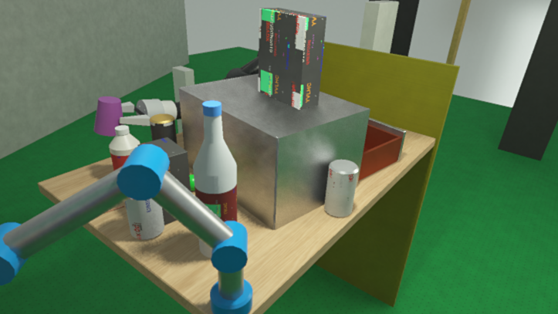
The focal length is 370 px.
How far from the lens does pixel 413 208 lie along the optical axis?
143.2cm

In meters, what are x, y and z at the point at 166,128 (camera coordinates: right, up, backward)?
(-0.304, 0.077, -1.006)

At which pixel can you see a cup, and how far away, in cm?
(108, 116), 104.7 cm

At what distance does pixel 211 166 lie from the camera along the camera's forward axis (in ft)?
2.052

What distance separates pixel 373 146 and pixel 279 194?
49.6 cm

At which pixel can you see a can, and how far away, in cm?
(340,187), 80.5 cm

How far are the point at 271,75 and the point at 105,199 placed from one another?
532 millimetres

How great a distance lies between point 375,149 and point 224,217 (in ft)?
1.614

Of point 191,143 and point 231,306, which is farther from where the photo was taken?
point 191,143

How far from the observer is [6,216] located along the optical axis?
7.109 feet

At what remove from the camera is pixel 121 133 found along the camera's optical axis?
886mm

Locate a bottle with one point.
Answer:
(215, 170)

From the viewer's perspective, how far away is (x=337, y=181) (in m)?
0.801

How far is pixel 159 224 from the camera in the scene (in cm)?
75.3

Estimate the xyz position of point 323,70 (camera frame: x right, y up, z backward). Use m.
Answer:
(0.181, 0.348, -1.480)

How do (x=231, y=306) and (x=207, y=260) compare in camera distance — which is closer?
(x=231, y=306)

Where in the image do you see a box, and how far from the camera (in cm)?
(291, 55), 81.5 cm

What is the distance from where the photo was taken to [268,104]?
864 millimetres

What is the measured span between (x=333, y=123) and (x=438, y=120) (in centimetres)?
64.0

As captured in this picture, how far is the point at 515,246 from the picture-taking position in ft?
6.844
